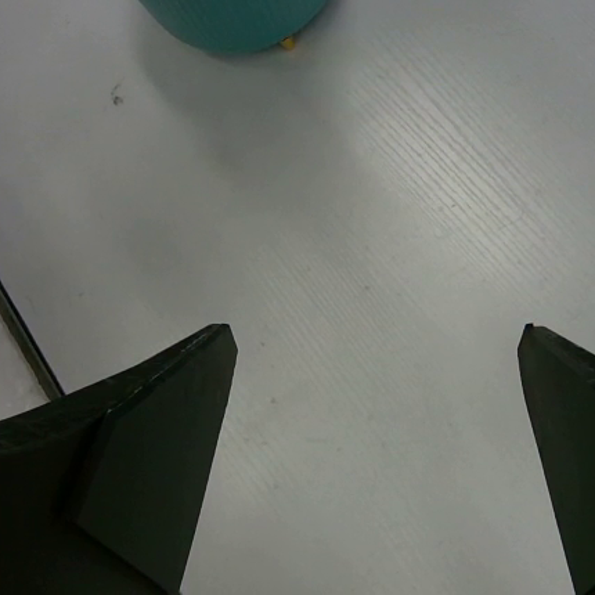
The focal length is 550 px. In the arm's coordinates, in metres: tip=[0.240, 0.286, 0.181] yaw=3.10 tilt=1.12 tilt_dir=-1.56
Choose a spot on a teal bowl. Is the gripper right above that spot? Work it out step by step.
Teal bowl: at (241, 6)
Where the gripper would land: (412, 375)
Offset right in the image ≈ -0.095 m
Offset up in the image ≈ 0.217 m
Image right, in the arm's axes = (cos(yaw), sin(yaw)) = (cos(3.10), sin(3.10)) = (-0.999, 0.042)
Image up, in the arm's axes = (-sin(yaw), cos(yaw)) = (-0.042, -0.999)
Move = offset right × image right + offset up × image up = -0.095 × (-0.999, 0.042) + 0.217 × (-0.042, -0.999) = (0.086, -0.221) m
Goal = tip + move = (0.240, 0.286) + (0.086, -0.221) = (0.326, 0.065) m
Length of the move = √(0.086² + (-0.221)²) = 0.237 m
Lined up (within 0.02 m)? 0.237 ≥ 0.02, so no
